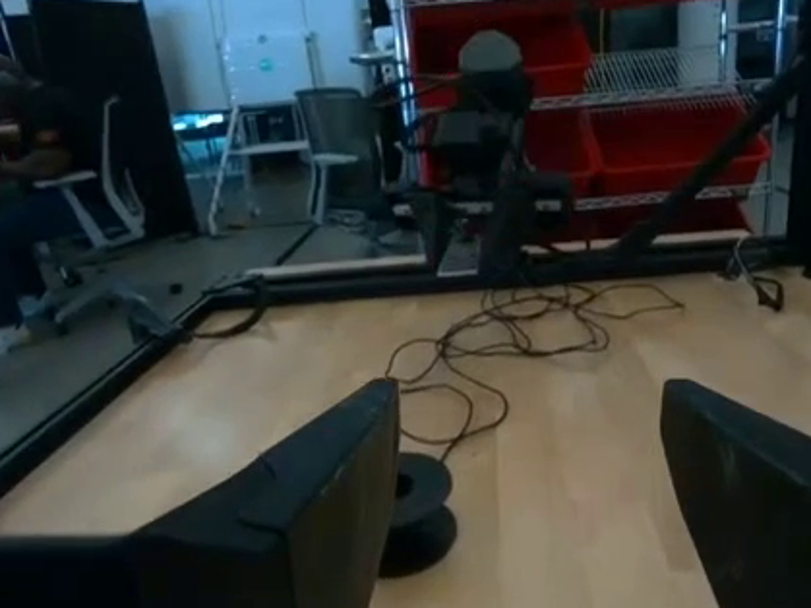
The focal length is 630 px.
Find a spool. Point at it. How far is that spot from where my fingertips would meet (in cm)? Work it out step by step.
Where the fingertips would meet: at (540, 410), depth: about 11.0 cm
Spool: at (415, 548), depth: about 34.1 cm
Ahead = object depth - fingertip depth = 34.1 - 11.0 = 23.1 cm
Right of the fingertips: about -4.7 cm
Down from the fingertips: about 11.6 cm
Straight-line distance = sqrt(ahead^2 + right^2 + down^2) = sqrt(23.1^2 + (-4.7)^2 + 11.6^2) = 26.3 cm
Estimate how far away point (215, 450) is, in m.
0.454
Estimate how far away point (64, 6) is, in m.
2.849
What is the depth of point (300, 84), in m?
3.478
